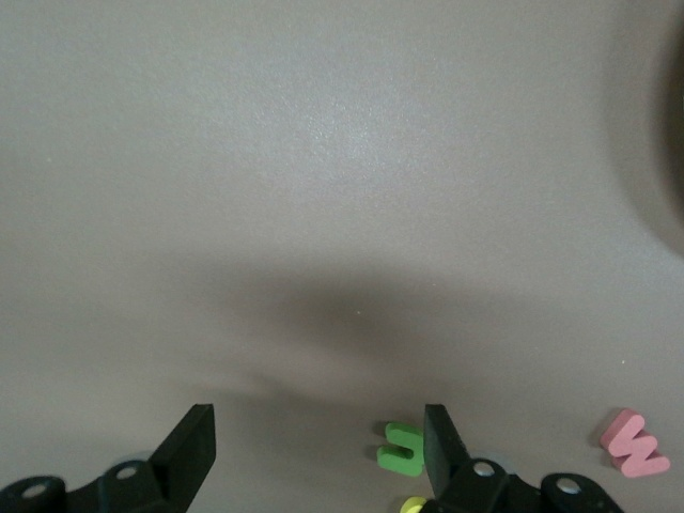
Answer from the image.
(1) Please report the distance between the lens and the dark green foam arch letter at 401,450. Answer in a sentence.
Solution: The estimated depth of the dark green foam arch letter at 401,450 from the camera is 22.0 cm.
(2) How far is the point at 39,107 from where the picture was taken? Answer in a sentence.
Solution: The range from the camera to the point at 39,107 is 20.0 cm.
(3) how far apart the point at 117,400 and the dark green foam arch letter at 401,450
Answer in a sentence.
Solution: The point at 117,400 and the dark green foam arch letter at 401,450 are 15.4 cm apart.
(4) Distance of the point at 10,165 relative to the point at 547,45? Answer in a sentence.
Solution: The actual distance between the point at 547,45 and the point at 10,165 is close to 26.9 cm.
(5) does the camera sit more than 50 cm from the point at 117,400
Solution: no
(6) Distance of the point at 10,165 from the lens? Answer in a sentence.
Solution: The estimated depth of the point at 10,165 from the camera is 20.3 cm.
